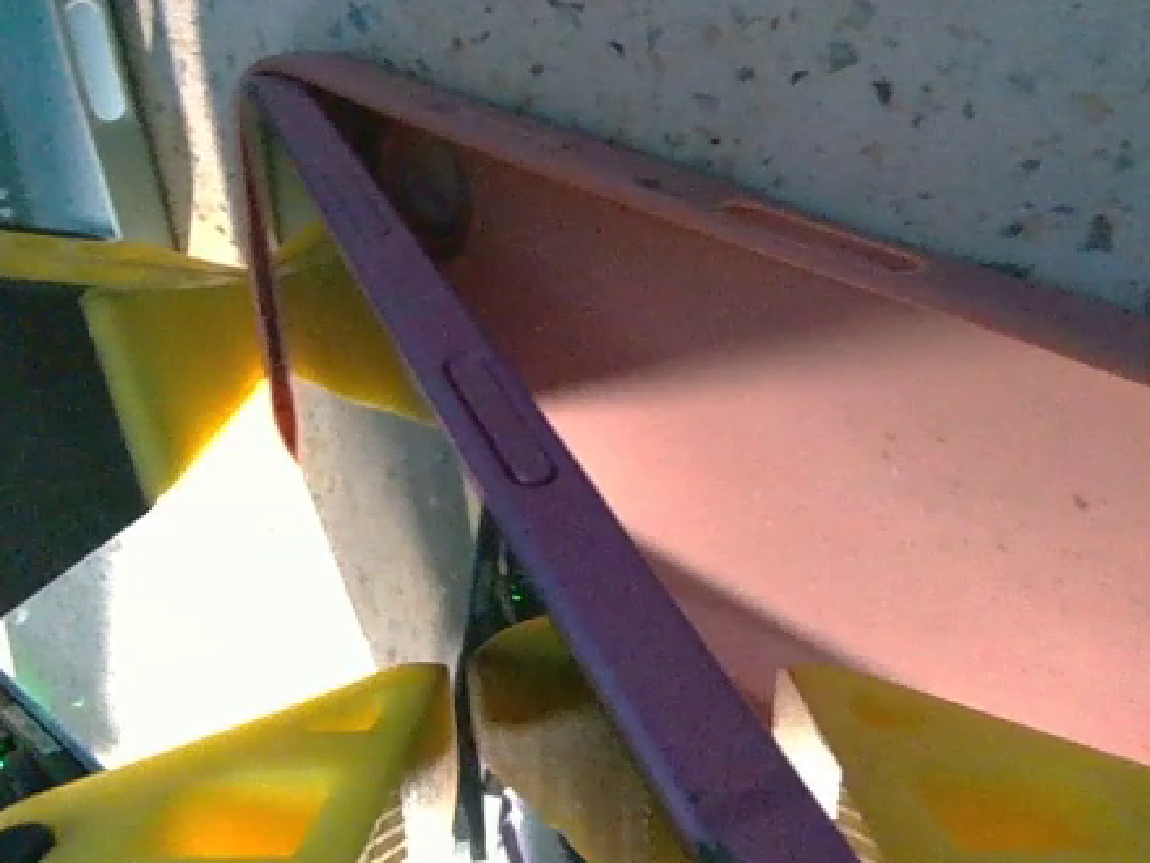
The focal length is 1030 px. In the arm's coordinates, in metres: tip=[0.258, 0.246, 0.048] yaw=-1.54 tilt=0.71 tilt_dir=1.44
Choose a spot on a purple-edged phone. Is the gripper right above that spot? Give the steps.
Purple-edged phone: pixel (544, 511)
Spot straight below the gripper: (614, 717)
Offset right in the image ~ -0.003 m
Offset up in the image ~ 0.023 m
Image right, in the arm's axes = (cos(yaw), sin(yaw)) = (cos(-1.54), sin(-1.54)) = (0.031, -1.000)
Image up, in the arm's axes = (-sin(yaw), cos(yaw)) = (1.000, 0.031)
Move = offset right * image right + offset up * image up = -0.003 * (0.031, -1.000) + 0.023 * (1.000, 0.031) = (0.023, 0.004) m
Goal = tip + move = (0.258, 0.246) + (0.023, 0.004) = (0.281, 0.250) m
Distance to move = sqrt(0.023**2 + 0.004**2) = 0.023 m
Lined up (within 0.02 m)? 0.023 >= 0.02, so no
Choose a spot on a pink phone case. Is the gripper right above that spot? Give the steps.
Pink phone case: pixel (989, 485)
Spot straight below the gripper: (614, 717)
Offset right in the image ~ 0.017 m
Offset up in the image ~ 0.013 m
Image right, in the arm's axes = (cos(yaw), sin(yaw)) = (cos(-1.54), sin(-1.54)) = (0.031, -1.000)
Image up, in the arm's axes = (-sin(yaw), cos(yaw)) = (1.000, 0.031)
Move = offset right * image right + offset up * image up = 0.017 * (0.031, -1.000) + 0.013 * (1.000, 0.031) = (0.014, -0.017) m
Goal = tip + move = (0.258, 0.246) + (0.014, -0.017) = (0.272, 0.229) m
Distance to move = sqrt(0.014**2 + (-0.017)**2) = 0.022 m
Lined up (within 0.02 m)? 0.022 >= 0.02, so no
